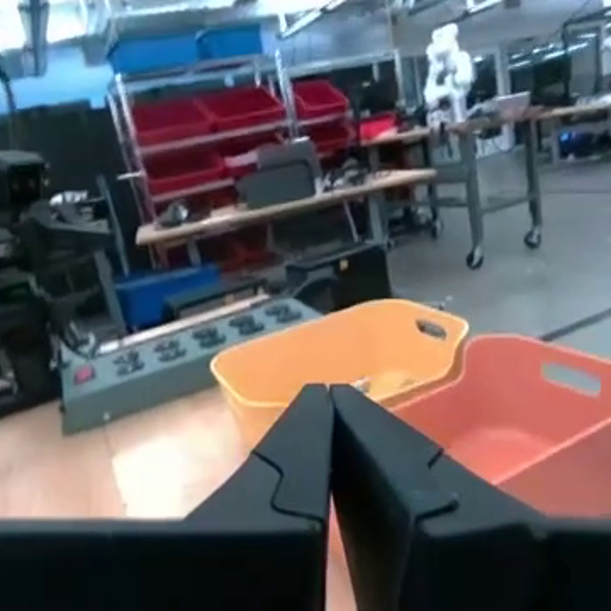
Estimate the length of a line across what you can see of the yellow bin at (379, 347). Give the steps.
True span ≈ 20.4 cm
Edges: (231, 403), (468, 324)
Span in the image = √((468 - 231)² + (403 - 324)²) = 250 px
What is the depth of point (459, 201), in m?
3.810
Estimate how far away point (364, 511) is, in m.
0.077
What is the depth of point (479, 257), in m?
3.693
